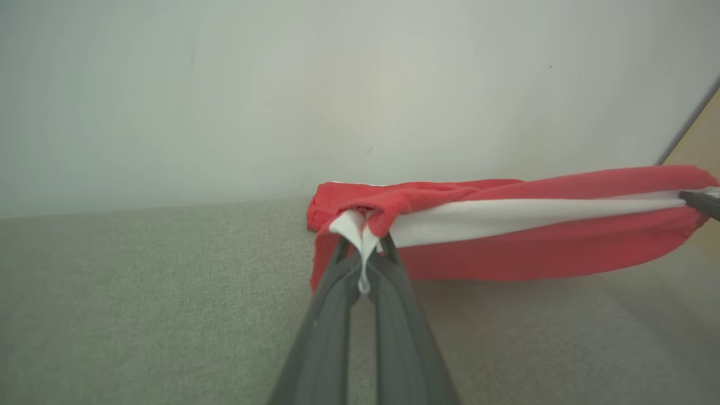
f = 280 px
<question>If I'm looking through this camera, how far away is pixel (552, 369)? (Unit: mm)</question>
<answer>209 millimeters</answer>
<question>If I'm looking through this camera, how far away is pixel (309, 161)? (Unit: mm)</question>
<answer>476 millimeters</answer>
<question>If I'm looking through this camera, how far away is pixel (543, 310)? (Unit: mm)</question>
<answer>259 millimeters</answer>
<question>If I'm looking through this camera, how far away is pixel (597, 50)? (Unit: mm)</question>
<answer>568 millimeters</answer>
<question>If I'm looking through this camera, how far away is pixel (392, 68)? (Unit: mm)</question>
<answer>438 millimeters</answer>
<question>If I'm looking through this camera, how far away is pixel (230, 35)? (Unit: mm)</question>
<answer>340 millimeters</answer>
